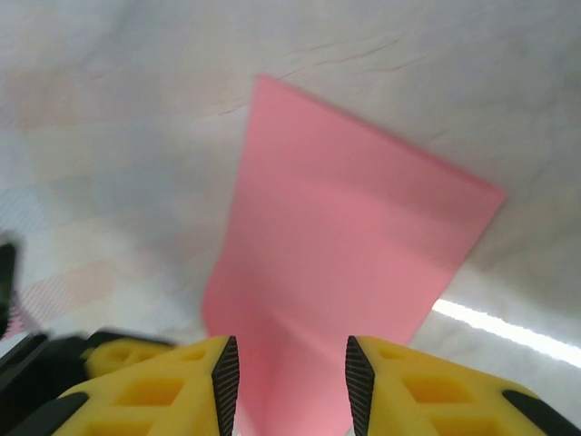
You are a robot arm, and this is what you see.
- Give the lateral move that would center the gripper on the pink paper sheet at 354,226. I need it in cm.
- Just about 2.3 centimetres to the right.
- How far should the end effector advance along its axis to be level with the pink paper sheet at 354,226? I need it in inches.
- I'd say 1.8 inches.
